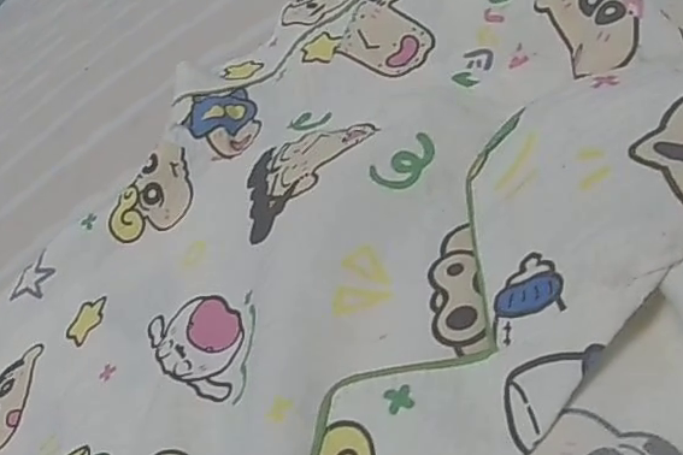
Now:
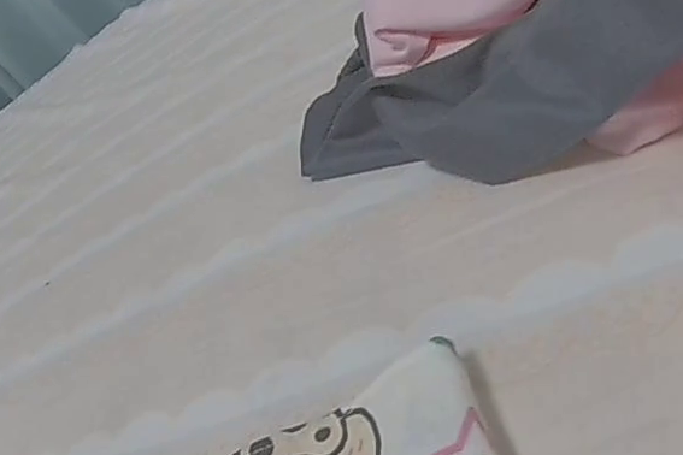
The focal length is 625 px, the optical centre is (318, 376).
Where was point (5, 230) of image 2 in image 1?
[18, 86]
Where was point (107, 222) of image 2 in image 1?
[132, 26]
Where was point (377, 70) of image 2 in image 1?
out of view
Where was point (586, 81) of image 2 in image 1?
out of view
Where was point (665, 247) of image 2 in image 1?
out of view
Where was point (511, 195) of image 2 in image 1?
out of view
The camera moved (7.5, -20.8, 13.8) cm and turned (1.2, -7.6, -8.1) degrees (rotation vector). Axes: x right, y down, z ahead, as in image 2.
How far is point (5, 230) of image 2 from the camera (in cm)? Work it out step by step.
Same point in image 1: (18, 86)
Lens distortion: too large to triangulate
Depth by eye ≈ 49.6 cm
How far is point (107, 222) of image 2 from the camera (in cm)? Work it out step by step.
Same point in image 1: (132, 26)
Lens distortion: too large to triangulate
Depth by eye ≈ 35.7 cm
